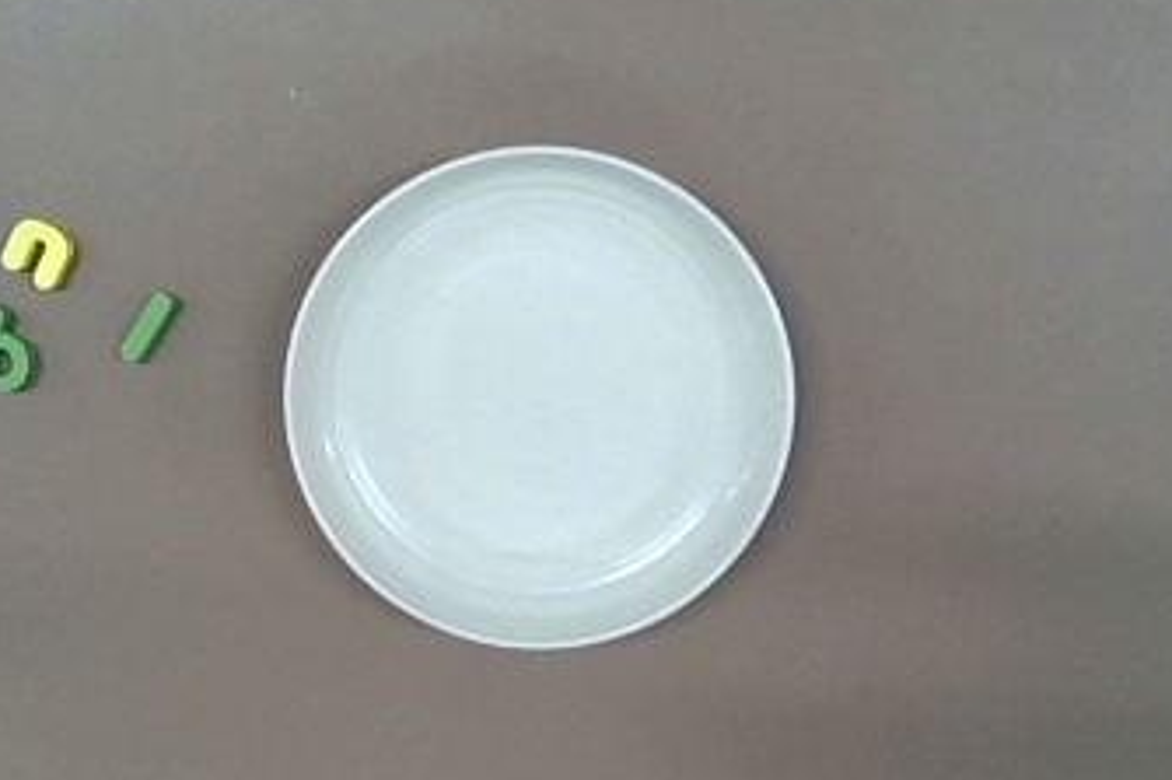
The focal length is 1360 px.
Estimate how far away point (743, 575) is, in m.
0.57
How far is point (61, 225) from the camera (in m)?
0.54
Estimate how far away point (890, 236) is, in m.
0.53
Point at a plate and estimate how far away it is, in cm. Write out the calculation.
Position in the image: (537, 365)
Opposite edges: (285, 398), (792, 398)
Apparent size = 792 − 285 = 507 px
True size ≈ 19.9 cm
Distance = focal length × true size / apparent size = 1360 × 19.9 / 507 = 53.4 cm
